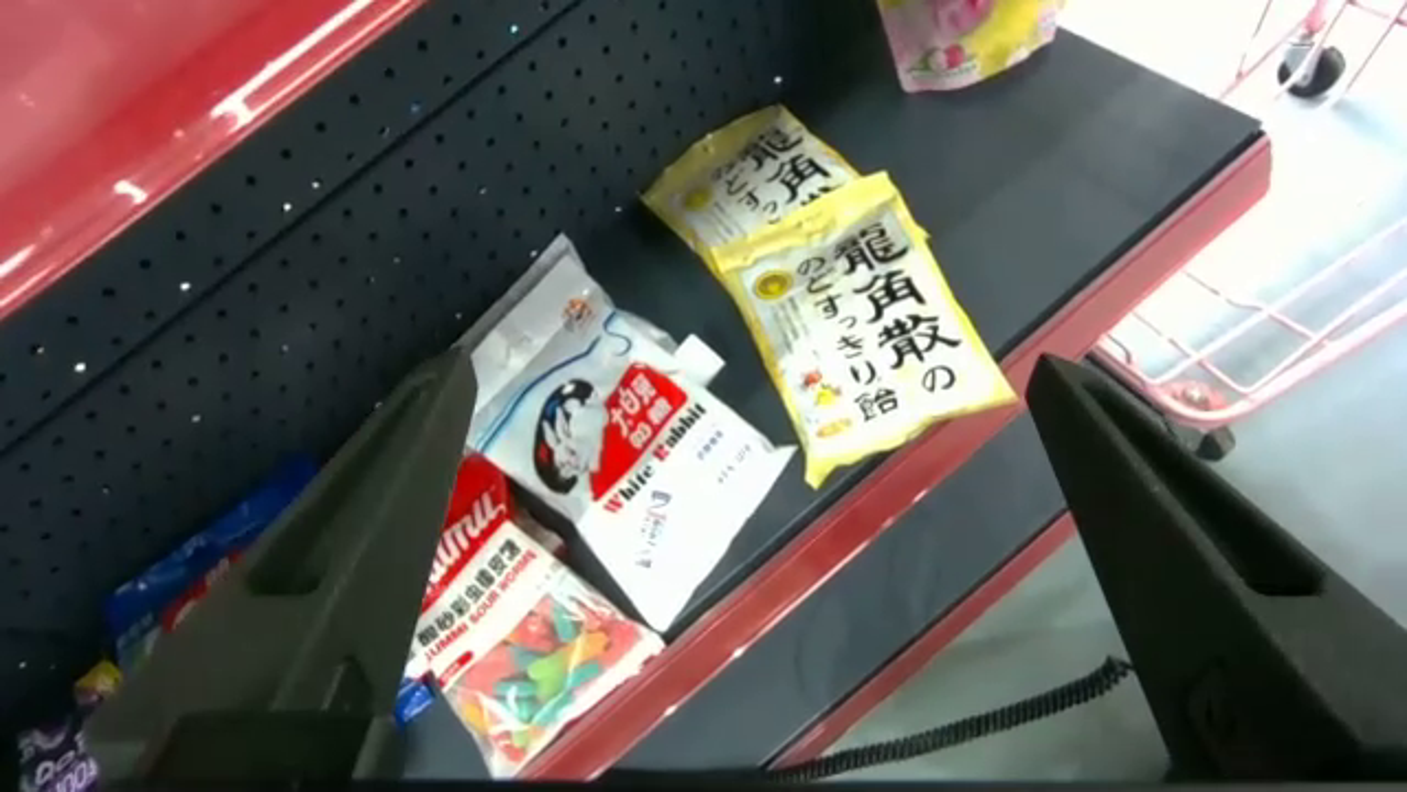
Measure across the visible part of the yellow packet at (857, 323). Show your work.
Physical size ~ 12.3 cm
Edge pixels: (765, 363), (945, 286)
Size in the image = sqrt((945 - 765)**2 + (363 - 286)**2) = 196 px
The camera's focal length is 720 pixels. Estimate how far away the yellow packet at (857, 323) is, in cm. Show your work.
Distance from the camera = focal length * physical size / size in the image = 720 * 12.3 / 196 = 45.2 cm
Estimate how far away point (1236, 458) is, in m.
0.87
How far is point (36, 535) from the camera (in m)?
0.47
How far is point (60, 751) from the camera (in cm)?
50.3
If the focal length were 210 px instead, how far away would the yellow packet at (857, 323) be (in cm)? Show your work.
Distance from the camera = focal length * physical size / size in the image = 210 * 12.3 / 196 = 13.2 cm
